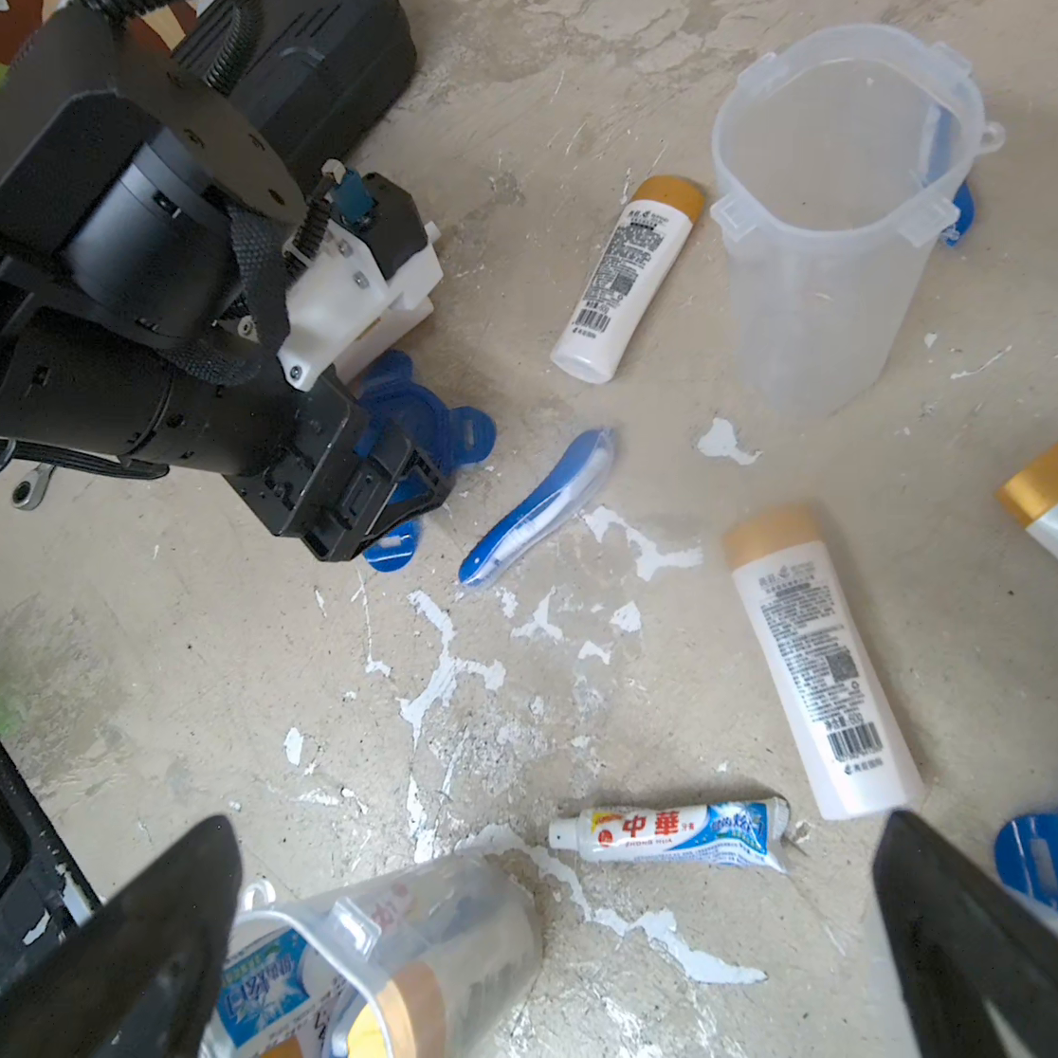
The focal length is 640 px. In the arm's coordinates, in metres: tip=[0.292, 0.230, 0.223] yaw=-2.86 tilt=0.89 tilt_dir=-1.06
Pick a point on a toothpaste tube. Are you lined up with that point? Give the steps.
Toothpaste tube: pixel (711, 834)
Where the gripper would land if lowered straight down: (680, 804)
Error right in the picture ≈ 0.012 m
Error up in the picture ≈ -0.011 m
Picture right, in the arm's axes = (cos(yaw), sin(yaw)) = (cos(-2.86), sin(-2.86)) = (-0.961, -0.278)
Picture up, in the arm's axes = (-sin(yaw), cos(yaw)) = (0.278, -0.961)
Move = error right × picture right + error up × picture up = 0.012 × (-0.961, -0.278) + (-0.011) × (0.278, -0.961) = (-0.015, 0.007) m
Goal = tip + move = (0.292, 0.230) + (-0.015, 0.007) = (0.277, 0.237) m
Length of the move = √((-0.015)² + 0.007²) = 0.017 m
Lined up (within 0.02 m)? 0.017 < 0.02, so yes
